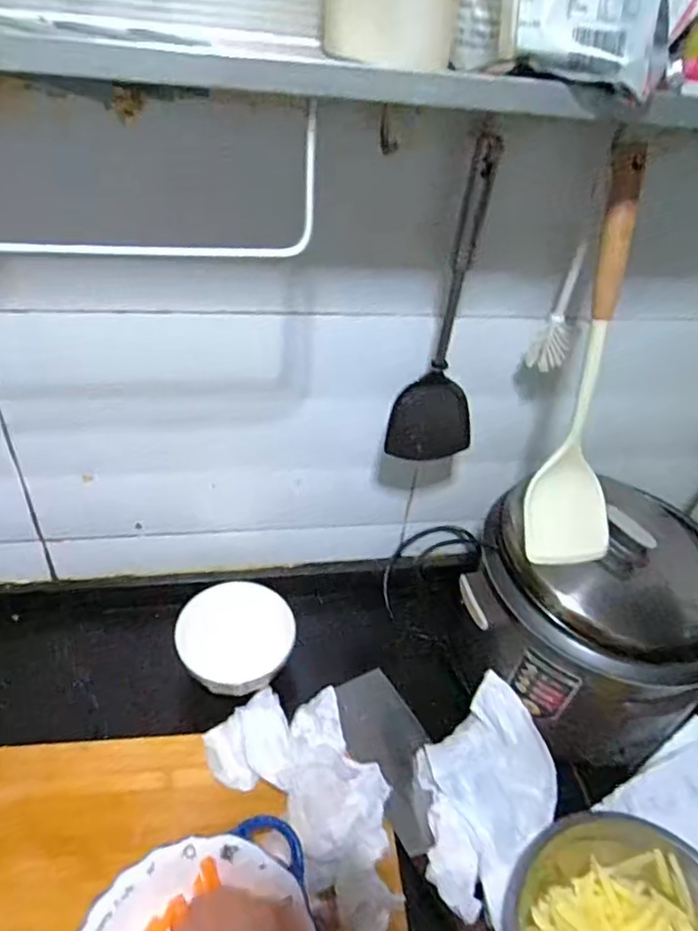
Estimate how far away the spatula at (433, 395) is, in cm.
58.0
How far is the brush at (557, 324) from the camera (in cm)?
61.2
